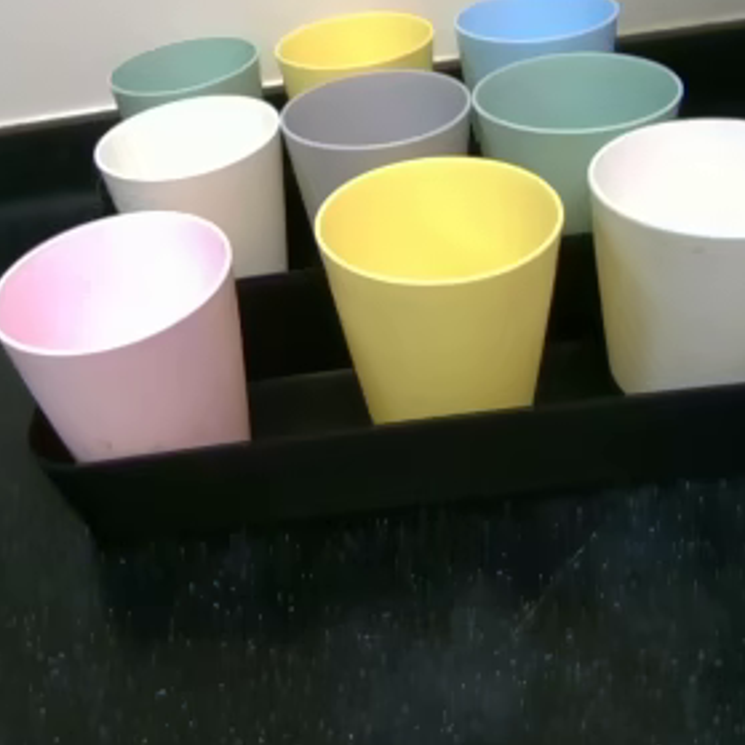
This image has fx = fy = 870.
Tap the white cup at <727, 196> on its side nearest the yellow cup at <436, 230>. Does it scoot left or right as the camera sees it? -> right
Poking the pink cup at <116, 300> so it moves toward the image's vertical centre line: right or left side? -> left
Scanning the photo from the right edge inward, does the yellow cup at <436, 230> show up later than the white cup at <727, 196>? -> yes
